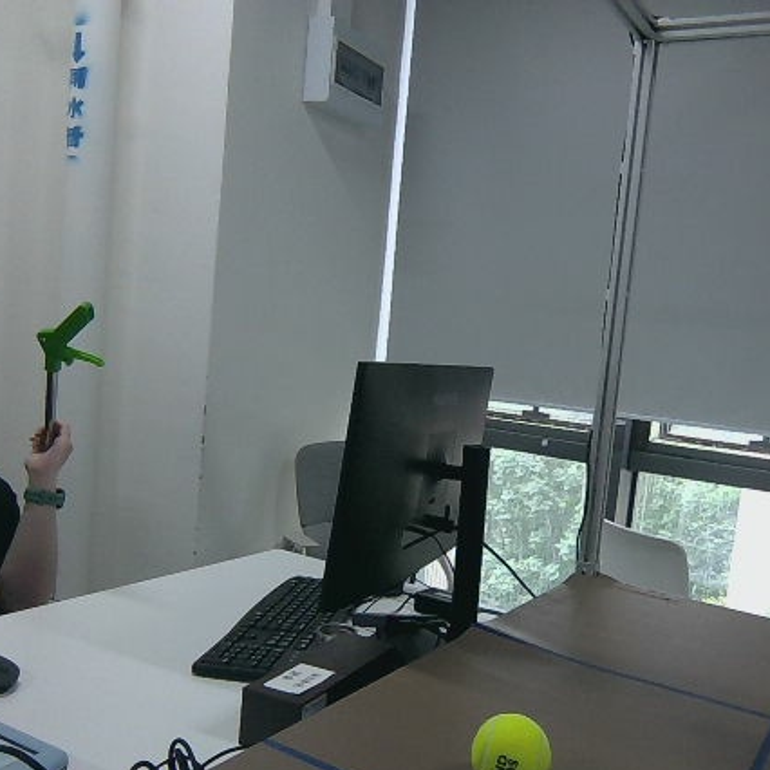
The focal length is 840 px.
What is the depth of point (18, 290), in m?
2.423
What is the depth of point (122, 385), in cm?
242.4
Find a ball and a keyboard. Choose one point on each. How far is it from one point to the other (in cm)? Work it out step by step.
Ball: at (508, 749), depth ≈ 70.8 cm
Keyboard: at (268, 640), depth ≈ 122.7 cm
Gap in the image plane ≈ 34.5 cm
Depth gap = 122.7 − 70.8 = 51.9 cm
Distance = √(gap in the image plane² + depth gap²) = √(34.5² + 51.9²) = 62.3 cm
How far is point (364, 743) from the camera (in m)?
0.784
